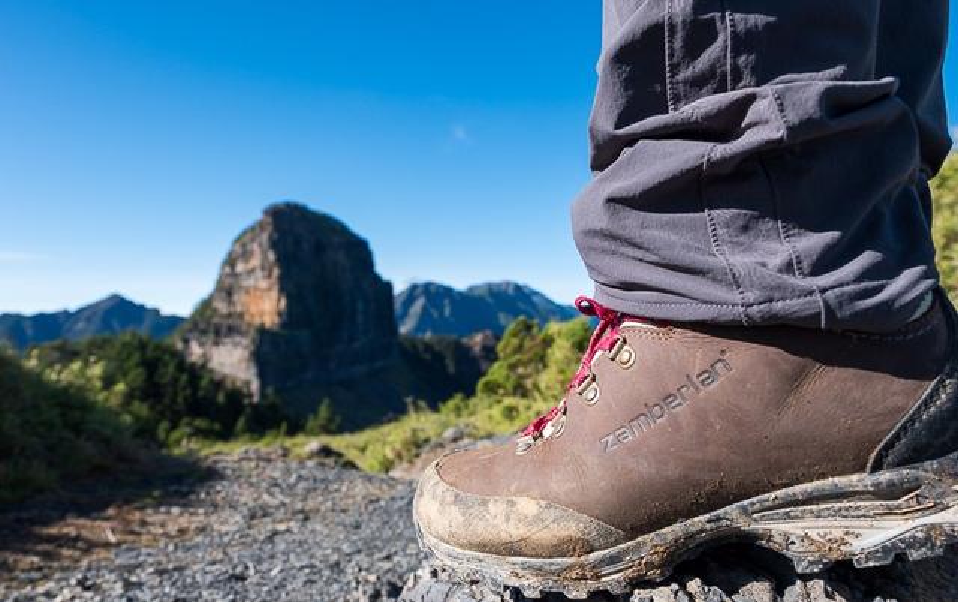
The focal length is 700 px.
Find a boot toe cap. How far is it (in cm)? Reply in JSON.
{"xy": [503, 520], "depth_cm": 35.7}
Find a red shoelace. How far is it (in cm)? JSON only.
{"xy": [593, 348], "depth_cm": 37.0}
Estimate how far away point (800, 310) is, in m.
0.332
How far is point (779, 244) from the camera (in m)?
0.334
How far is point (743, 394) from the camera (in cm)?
34.3
